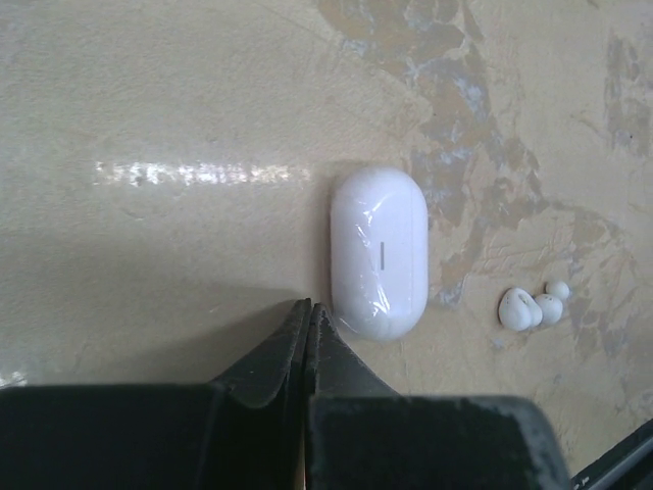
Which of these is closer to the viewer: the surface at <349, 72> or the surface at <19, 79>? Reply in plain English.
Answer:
The surface at <19, 79> is closest.
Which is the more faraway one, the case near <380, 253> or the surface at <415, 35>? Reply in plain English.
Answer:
The more distant is the surface at <415, 35>.
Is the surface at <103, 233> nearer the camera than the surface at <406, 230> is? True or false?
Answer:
true
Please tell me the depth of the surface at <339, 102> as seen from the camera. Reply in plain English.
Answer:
Roughly 0.159 m from the viewpoint.
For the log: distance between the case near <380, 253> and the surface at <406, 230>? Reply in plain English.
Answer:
Around 0.014 m, point to point.
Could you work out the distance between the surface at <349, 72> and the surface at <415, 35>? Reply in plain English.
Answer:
approx 0.044 m
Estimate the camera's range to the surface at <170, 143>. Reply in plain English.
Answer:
About 0.126 m.
